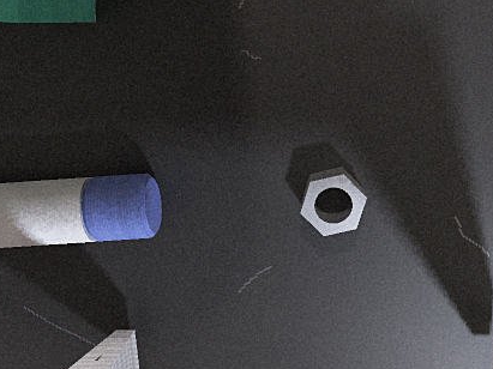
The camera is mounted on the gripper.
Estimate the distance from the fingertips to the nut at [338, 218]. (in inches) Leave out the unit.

1.3

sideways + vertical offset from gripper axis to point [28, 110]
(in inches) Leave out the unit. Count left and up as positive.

[2.5, 2.2]

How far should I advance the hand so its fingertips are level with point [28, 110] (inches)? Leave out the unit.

0.3

